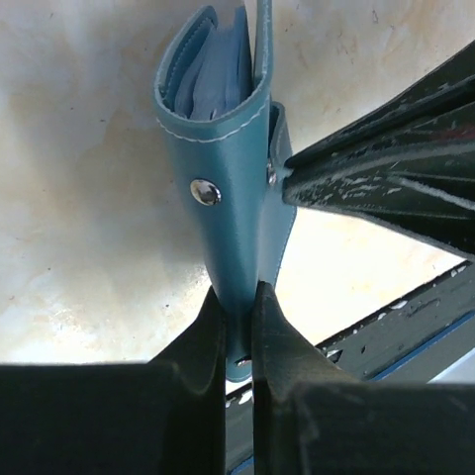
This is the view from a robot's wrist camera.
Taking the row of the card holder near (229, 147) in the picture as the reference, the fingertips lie below it.
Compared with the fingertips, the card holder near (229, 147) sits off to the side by 0.1 in left.
